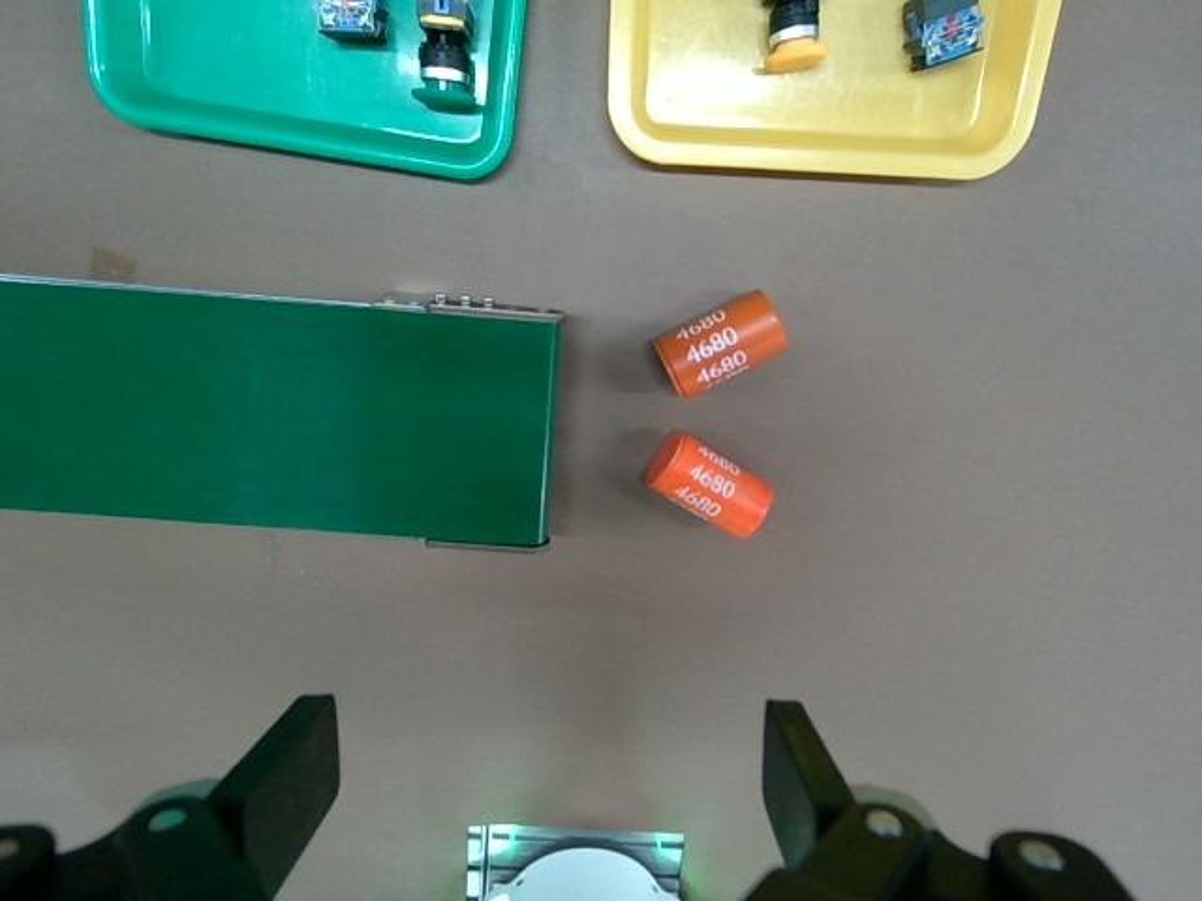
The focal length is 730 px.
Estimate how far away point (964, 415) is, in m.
0.537
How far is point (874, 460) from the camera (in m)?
0.547
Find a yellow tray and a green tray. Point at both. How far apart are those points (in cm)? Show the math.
Yellow tray: pixel (690, 102), depth ~ 46.4 cm
Green tray: pixel (228, 70), depth ~ 45.3 cm
Offset across the image ~ 29.2 cm
Depth offset = 46.4 - 45.3 = 1.1 cm
Straight-line distance = sqrt(offset across the image**2 + depth offset**2) = sqrt(29.2**2 + 1.1**2) = 29.2 cm
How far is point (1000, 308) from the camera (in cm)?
51.2
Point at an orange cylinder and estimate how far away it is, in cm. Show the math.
Position in the image: (690, 473)
Edge pixels: (658, 454), (763, 520)
Apparent size = sqrt((763 - 658)**2 + (520 - 454)**2) = 124 px
True size ~ 8.7 cm
Distance from the camera = focal length * true size / apparent size = 730 * 8.7 / 124 = 51.2 cm
